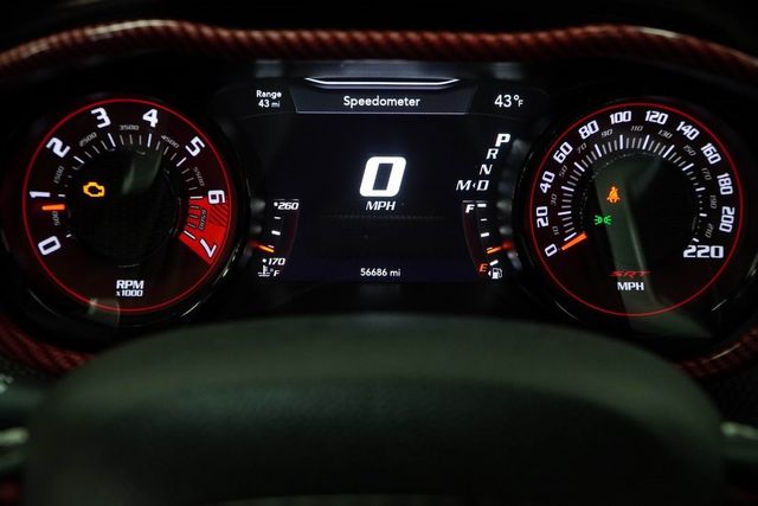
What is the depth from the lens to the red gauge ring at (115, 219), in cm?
51.0
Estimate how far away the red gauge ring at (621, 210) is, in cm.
51.0
